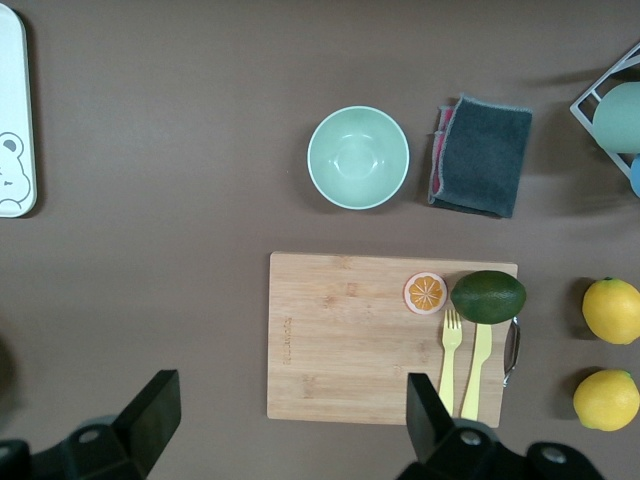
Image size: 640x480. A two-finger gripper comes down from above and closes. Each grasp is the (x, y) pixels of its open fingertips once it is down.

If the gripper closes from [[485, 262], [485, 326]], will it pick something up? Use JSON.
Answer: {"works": true}

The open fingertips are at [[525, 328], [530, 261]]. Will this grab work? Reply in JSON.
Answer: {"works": false, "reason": "slips"}

